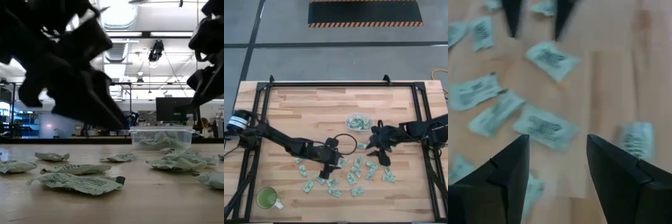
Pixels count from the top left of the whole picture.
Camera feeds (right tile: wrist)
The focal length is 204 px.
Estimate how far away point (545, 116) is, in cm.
19.9
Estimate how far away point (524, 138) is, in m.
0.100
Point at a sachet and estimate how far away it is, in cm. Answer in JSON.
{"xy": [545, 127], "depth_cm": 19.4}
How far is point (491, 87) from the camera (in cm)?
22.6
